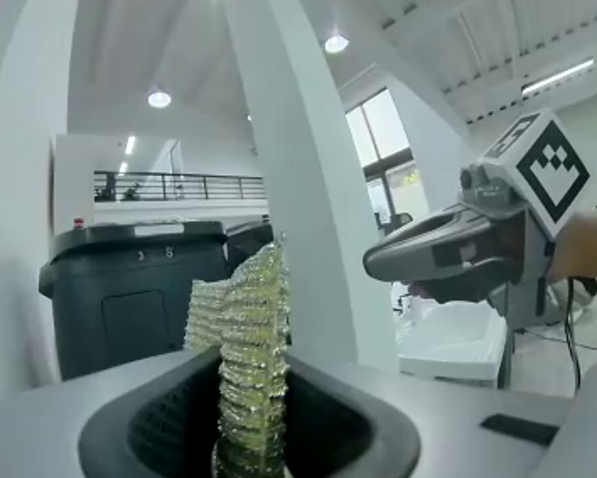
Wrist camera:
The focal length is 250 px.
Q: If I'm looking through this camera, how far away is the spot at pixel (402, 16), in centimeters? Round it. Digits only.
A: 186
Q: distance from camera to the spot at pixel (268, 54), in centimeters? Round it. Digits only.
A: 73
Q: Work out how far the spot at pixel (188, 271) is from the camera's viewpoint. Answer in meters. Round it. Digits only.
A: 0.68
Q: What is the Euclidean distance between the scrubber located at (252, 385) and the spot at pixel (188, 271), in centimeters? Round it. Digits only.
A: 67
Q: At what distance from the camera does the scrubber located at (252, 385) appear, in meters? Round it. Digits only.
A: 0.08
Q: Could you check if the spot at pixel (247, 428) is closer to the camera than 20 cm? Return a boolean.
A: True
